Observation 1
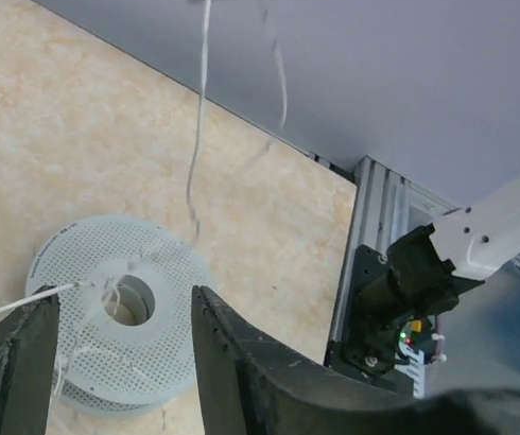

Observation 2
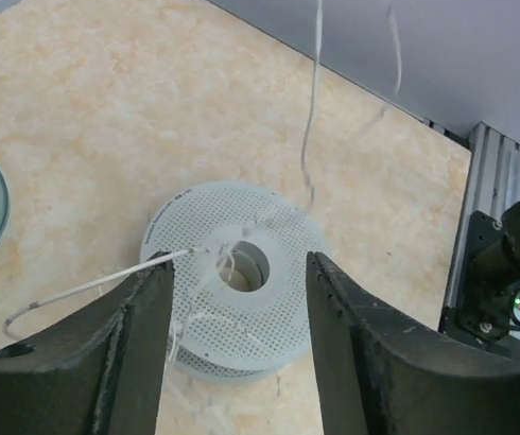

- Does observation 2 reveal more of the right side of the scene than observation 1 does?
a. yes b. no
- b. no
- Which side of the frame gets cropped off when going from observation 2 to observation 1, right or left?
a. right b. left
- b. left
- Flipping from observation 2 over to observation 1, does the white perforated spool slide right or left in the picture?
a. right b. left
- b. left
